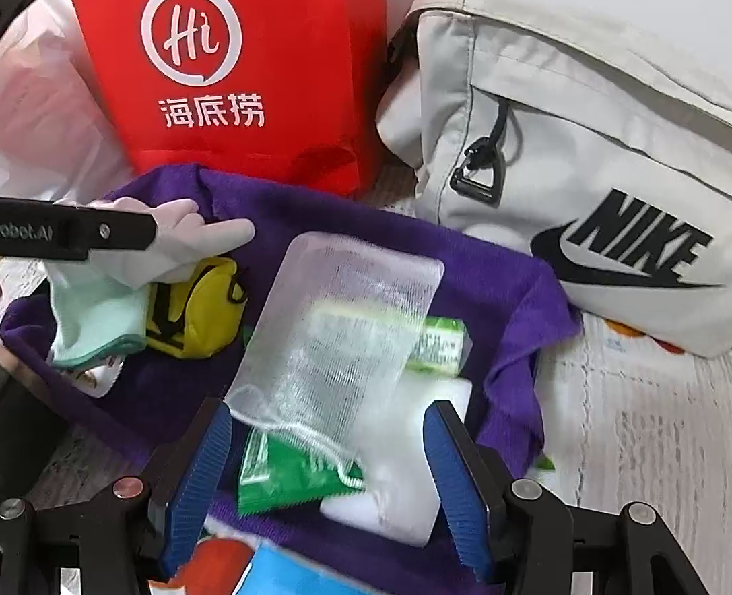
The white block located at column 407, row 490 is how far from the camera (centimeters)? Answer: 16.3 cm.
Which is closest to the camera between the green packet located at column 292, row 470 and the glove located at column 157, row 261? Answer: The green packet.
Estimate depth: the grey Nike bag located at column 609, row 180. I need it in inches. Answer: 7.8 in.
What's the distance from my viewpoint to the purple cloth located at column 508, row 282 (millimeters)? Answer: 255 mm.
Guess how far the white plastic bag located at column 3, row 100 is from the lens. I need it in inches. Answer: 8.7 in.
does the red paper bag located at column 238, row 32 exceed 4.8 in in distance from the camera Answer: Yes.
